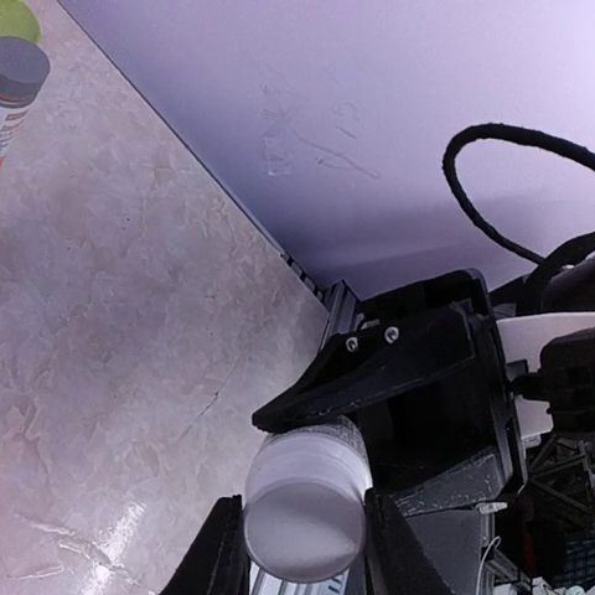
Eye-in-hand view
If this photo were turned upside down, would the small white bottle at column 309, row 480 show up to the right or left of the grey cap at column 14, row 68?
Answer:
left
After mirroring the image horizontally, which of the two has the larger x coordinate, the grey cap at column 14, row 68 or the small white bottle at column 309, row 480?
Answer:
the grey cap
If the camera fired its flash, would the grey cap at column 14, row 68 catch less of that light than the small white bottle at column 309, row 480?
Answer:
yes
